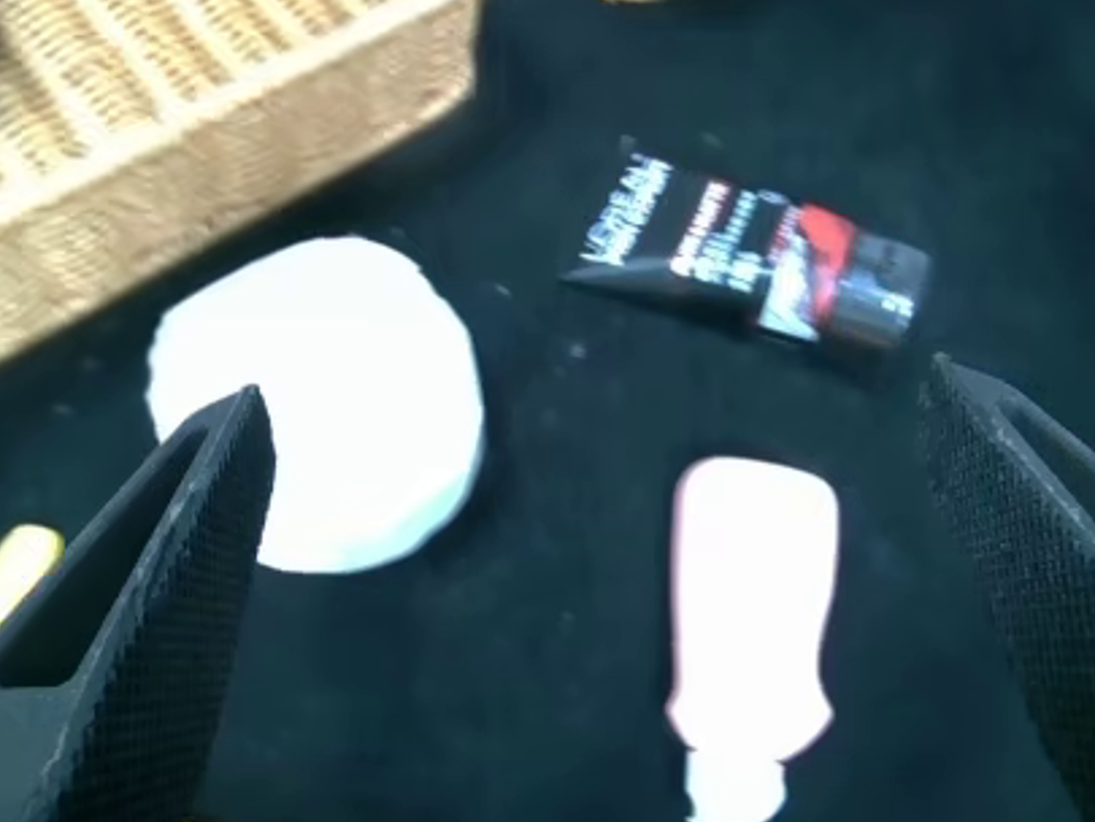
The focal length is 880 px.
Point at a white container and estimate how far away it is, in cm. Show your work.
Position in the image: (752, 506)
Endpoints: (673, 642), (819, 646)
Apparent size = √((819 − 673)² + (646 − 642)²) = 146 px
True size ≈ 4.8 cm
Depth = focal length × true size ÷ apparent size = 880 × 4.8 ÷ 146 = 28.9 cm
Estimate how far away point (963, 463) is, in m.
0.109
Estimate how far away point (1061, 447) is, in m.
0.098
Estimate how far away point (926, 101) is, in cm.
40.1
